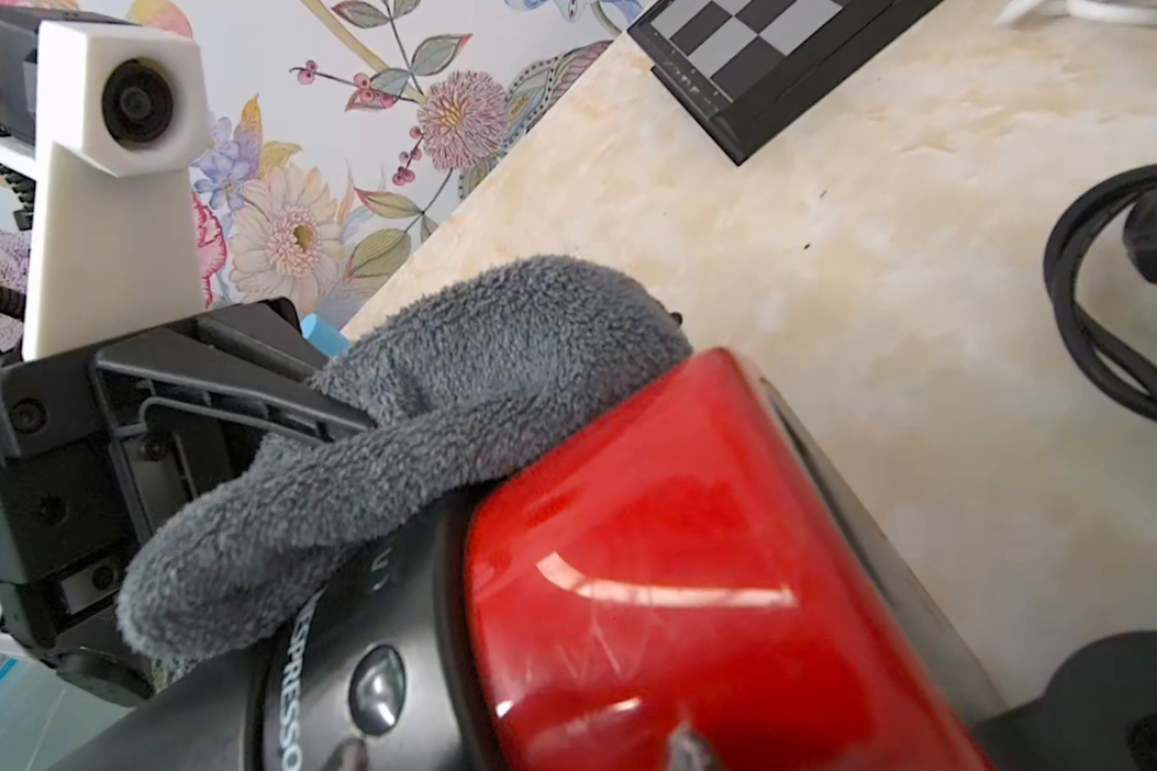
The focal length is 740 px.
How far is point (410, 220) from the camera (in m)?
0.723
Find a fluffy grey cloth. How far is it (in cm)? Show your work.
Location: (532, 347)
Edge pixels: (118, 613), (632, 279)
Size in pixels = √((632 - 118)² + (613 - 279)²) = 613 px
Actual size ≈ 11.2 cm
Depth = focal length × actual size / size in pixels = 740 × 11.2 / 613 = 13.5 cm
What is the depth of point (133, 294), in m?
0.201
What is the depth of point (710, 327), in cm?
39.7
